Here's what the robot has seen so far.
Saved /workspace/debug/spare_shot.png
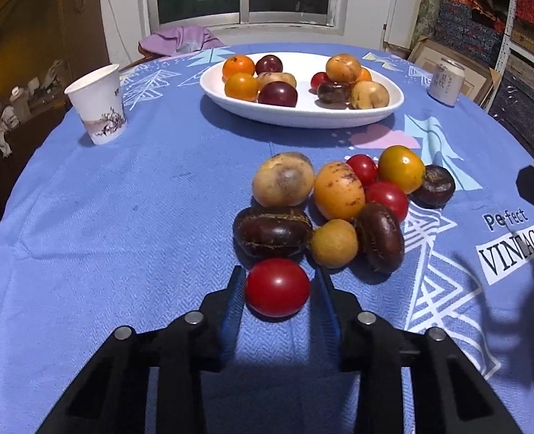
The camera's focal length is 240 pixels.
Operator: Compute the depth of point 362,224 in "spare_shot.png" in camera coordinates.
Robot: It's 122 millimeters away.
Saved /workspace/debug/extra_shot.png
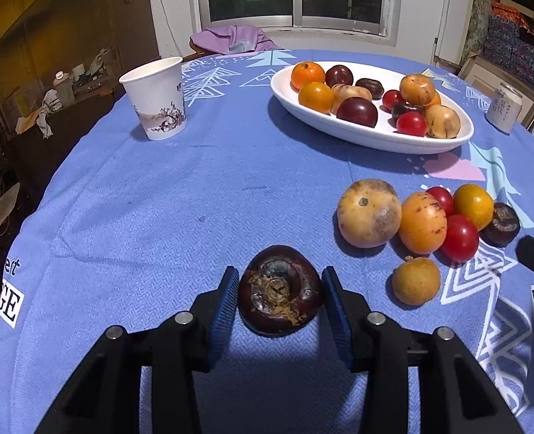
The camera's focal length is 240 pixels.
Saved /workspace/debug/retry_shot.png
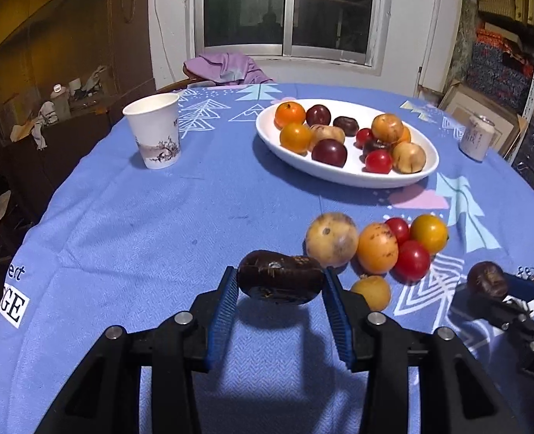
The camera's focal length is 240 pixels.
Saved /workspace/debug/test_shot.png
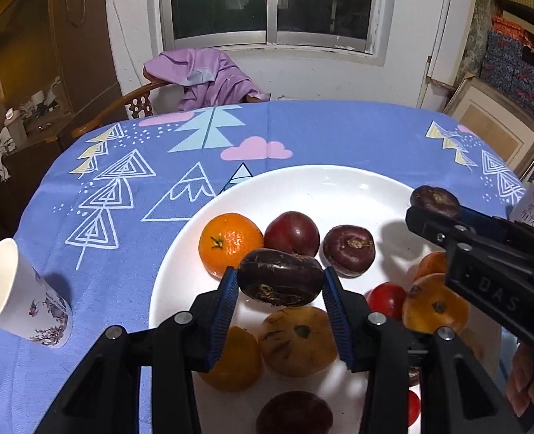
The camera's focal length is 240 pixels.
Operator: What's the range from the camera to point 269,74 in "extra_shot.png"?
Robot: That's 370 millimeters.
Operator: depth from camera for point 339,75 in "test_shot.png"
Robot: 1031 millimeters from the camera.
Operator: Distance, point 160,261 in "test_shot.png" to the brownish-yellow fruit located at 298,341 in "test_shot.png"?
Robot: It comes to 139 millimeters.
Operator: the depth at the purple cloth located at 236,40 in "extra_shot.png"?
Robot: Depth: 841 millimeters.
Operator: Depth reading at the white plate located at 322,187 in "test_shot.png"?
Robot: 215 millimeters from the camera.
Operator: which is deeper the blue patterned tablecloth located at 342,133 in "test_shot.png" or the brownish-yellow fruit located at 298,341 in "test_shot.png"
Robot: Probably the blue patterned tablecloth.
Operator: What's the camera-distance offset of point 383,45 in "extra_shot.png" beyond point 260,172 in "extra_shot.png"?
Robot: It's 822 millimeters farther away.
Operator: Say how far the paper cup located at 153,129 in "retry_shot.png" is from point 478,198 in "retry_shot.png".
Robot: The distance is about 454 millimeters.
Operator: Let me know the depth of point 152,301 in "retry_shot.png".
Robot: 156 millimeters from the camera.
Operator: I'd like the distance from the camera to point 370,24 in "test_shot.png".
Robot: That's 872 millimeters.
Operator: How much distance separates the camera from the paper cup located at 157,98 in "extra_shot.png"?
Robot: Depth: 208 millimeters.
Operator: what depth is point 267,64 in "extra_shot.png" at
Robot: I'd estimate 416 millimeters.
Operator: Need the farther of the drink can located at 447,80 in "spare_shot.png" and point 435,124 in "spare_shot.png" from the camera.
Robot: The drink can located at 447,80 in "spare_shot.png" sits farther back.
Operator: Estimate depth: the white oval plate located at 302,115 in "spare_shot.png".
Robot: About 184 millimeters.
